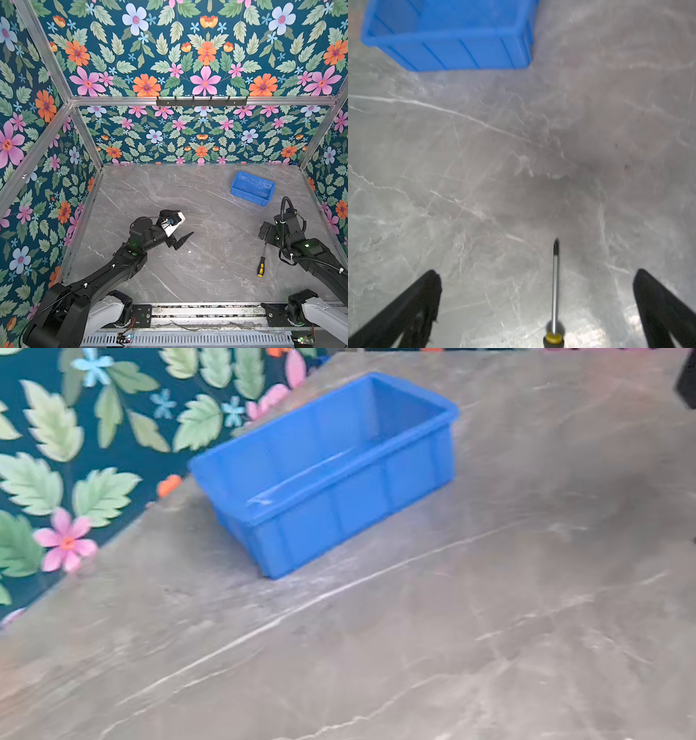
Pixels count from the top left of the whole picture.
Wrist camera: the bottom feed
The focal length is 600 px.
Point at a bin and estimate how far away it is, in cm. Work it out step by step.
Location: (350, 513)
Edges: (224, 526), (446, 399)
Apparent span = √((446 − 224)² + (526 − 399)²) = 256 px
Real span ≈ 20.3 cm
Distance from the camera = focal length × real span / apparent span = 600 × 20.3 / 256 = 47.6 cm
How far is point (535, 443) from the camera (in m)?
0.540
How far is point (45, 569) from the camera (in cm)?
57.1
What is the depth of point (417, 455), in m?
0.483
